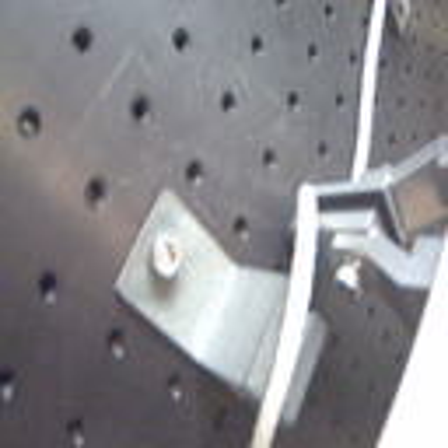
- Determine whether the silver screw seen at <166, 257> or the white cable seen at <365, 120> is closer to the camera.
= silver screw
